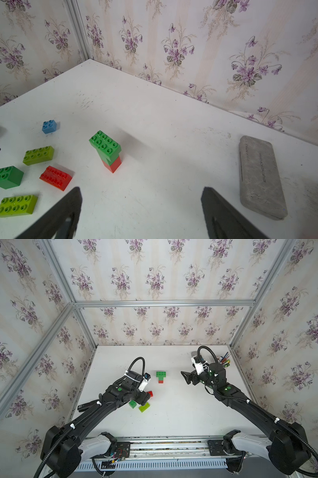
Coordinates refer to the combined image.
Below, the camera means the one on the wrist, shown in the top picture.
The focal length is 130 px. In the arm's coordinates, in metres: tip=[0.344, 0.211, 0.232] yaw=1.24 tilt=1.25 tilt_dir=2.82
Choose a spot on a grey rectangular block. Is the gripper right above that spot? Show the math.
Grey rectangular block: at (261, 176)
Going straight down, the gripper lands at: (145, 236)
Gap right in the image ≈ 0.252 m
Gap up in the image ≈ 0.092 m
Image right, in the arm's axes = (cos(yaw), sin(yaw)) = (cos(1.24), sin(1.24)) = (0.325, 0.946)
Image up, in the arm's axes = (-sin(yaw), cos(yaw)) = (-0.946, 0.325)
Move = gap right * image right + gap up * image up = 0.252 * (0.325, 0.946) + 0.092 * (-0.946, 0.325) = (-0.005, 0.268) m
Target = tip + move = (0.344, 0.211) + (-0.005, 0.268) = (0.339, 0.479) m
Length of the move = sqrt((-0.005)^2 + 0.268^2) = 0.268 m
Lined up (within 0.02 m)? 0.268 >= 0.02, so no
